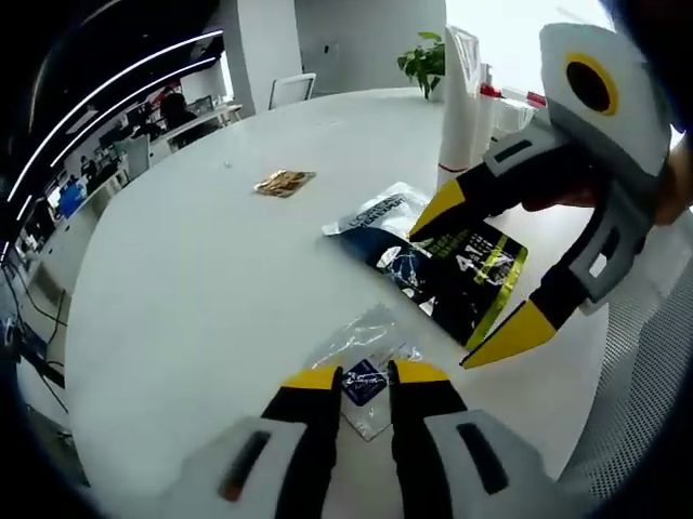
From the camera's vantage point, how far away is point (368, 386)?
115 mm

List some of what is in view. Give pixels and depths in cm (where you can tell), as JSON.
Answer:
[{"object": "white chair", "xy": [290, 89], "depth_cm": 93.3}, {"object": "round white worktop", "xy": [195, 270], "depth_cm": 18.8}, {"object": "potted green plant", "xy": [425, 63]}, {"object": "small gold wrapper", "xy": [284, 182], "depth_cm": 28.4}]

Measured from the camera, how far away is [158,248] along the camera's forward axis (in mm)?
222

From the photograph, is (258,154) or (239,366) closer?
(239,366)

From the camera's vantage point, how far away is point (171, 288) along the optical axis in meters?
0.175

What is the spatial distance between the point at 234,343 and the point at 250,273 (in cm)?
6.4

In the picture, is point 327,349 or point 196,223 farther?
point 196,223

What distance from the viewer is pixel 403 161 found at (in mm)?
303

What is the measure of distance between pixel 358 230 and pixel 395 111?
1.806ft

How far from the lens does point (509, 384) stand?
0.102 m

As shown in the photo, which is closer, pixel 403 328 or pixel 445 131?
pixel 403 328

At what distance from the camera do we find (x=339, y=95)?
0.890 meters

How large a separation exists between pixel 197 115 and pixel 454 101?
3.647 m

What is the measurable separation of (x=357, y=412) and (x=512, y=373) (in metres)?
0.101

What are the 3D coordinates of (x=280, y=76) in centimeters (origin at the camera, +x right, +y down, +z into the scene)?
(-83.5, -216.7, 198.1)

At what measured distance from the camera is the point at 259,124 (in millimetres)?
602

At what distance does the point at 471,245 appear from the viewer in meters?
0.176

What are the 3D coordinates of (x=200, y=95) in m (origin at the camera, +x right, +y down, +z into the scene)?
(-3.268, -3.540, 3.186)
